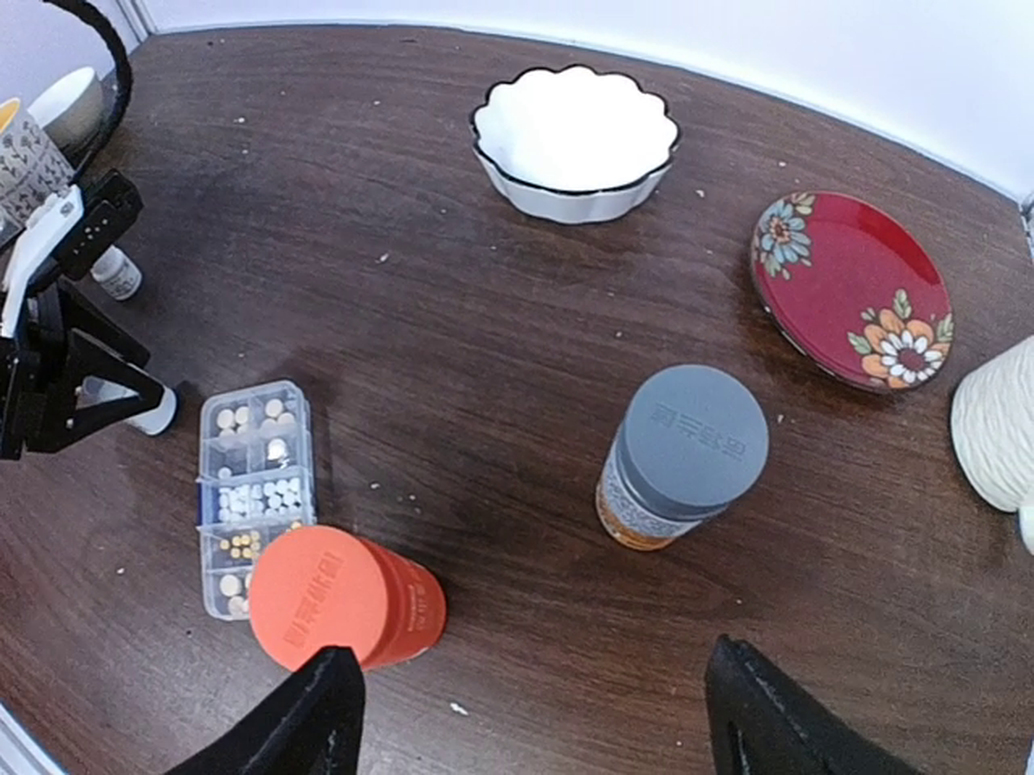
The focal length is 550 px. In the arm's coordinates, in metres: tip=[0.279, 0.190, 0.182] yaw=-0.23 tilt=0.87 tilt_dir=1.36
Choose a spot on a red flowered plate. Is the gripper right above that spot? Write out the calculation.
Red flowered plate: pixel (845, 281)
Spot straight below the gripper: (545, 651)
Gap right in the image: about 0.211 m
Gap up in the image: about 0.210 m
Image right, in the arm's axes = (cos(yaw), sin(yaw)) = (cos(-0.23), sin(-0.23)) = (0.974, -0.228)
Image up, in the arm's axes = (-sin(yaw), cos(yaw)) = (0.228, 0.974)
Move = gap right * image right + gap up * image up = 0.211 * (0.974, -0.228) + 0.210 * (0.228, 0.974) = (0.253, 0.156) m
New position = tip + move = (0.279, 0.190) + (0.253, 0.156) = (0.532, 0.346) m
Length of the move = sqrt(0.253^2 + 0.156^2) = 0.297 m
Lined up (within 0.02 m)? 0.297 >= 0.02, so no
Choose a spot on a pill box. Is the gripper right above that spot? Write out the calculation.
Pill box: pixel (256, 483)
Spot straight below the gripper: (545, 651)
Gap right in the image: about -0.161 m
Gap up in the image: about 0.085 m
Image right, in the arm's axes = (cos(yaw), sin(yaw)) = (cos(-0.23), sin(-0.23)) = (0.974, -0.228)
Image up, in the arm's axes = (-sin(yaw), cos(yaw)) = (0.228, 0.974)
Move = gap right * image right + gap up * image up = -0.161 * (0.974, -0.228) + 0.085 * (0.228, 0.974) = (-0.137, 0.119) m
New position = tip + move = (0.279, 0.190) + (-0.137, 0.119) = (0.142, 0.309) m
Length of the move = sqrt((-0.137)^2 + 0.119^2) = 0.181 m
Lined up (within 0.02 m)? 0.181 >= 0.02, so no
